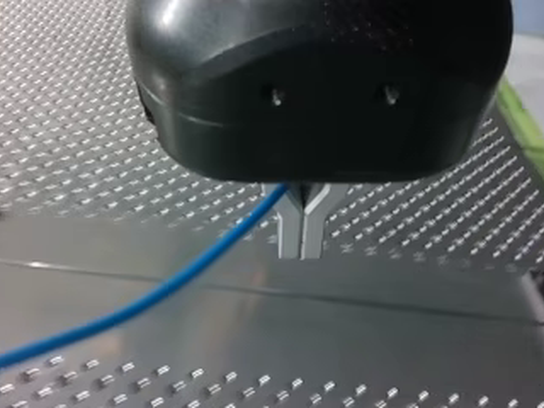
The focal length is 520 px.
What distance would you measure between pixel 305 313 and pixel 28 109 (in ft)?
1.066

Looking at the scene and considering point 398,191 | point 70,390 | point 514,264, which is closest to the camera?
point 70,390

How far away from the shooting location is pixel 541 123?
66.7 cm

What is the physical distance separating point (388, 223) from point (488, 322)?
0.113 meters

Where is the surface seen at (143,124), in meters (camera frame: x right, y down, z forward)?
(-0.122, -0.075, 0.493)

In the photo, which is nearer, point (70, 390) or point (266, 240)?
point (70, 390)

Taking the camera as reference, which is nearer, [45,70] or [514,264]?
[514,264]

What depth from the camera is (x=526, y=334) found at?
37.5cm

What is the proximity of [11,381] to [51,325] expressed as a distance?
4.0 cm

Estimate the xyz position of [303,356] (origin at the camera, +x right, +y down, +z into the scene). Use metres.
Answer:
(0.020, 0.096, 0.323)

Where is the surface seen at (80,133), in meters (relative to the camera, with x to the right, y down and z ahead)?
(-0.172, -0.064, 0.466)

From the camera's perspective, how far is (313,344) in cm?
33.2

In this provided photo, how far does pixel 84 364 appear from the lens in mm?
291

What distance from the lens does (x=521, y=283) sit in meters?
0.418

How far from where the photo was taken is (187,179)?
0.442 m

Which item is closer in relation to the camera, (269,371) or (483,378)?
(269,371)

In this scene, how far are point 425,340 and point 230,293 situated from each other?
137 millimetres

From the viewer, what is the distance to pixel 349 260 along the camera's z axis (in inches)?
15.74

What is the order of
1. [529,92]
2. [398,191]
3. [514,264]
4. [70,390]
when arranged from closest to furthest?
[70,390] → [514,264] → [398,191] → [529,92]

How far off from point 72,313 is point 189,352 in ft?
0.252

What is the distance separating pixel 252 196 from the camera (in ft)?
1.445

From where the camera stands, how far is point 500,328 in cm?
37.4

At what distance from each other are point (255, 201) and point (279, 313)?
0.119m
